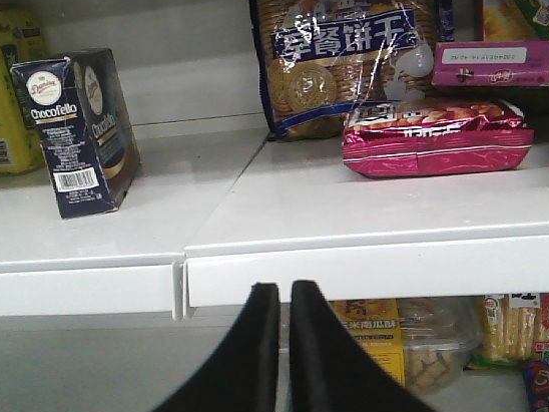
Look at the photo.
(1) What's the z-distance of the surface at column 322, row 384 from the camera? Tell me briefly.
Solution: 7.5 cm, roughly.
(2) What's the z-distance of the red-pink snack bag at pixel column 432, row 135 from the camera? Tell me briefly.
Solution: 33.3 cm, roughly.
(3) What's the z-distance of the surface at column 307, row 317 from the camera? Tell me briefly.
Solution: 9.7 cm, roughly.
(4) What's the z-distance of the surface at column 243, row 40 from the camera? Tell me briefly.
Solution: 59.0 cm, roughly.
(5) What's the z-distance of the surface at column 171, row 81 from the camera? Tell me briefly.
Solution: 62.7 cm, roughly.
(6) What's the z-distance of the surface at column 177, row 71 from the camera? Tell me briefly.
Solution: 62.0 cm, roughly.
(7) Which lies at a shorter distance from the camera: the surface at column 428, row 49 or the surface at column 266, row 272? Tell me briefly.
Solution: The surface at column 266, row 272 sits closer.
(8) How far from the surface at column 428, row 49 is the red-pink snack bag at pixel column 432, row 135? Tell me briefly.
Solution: Somewhere around 17.7 cm.
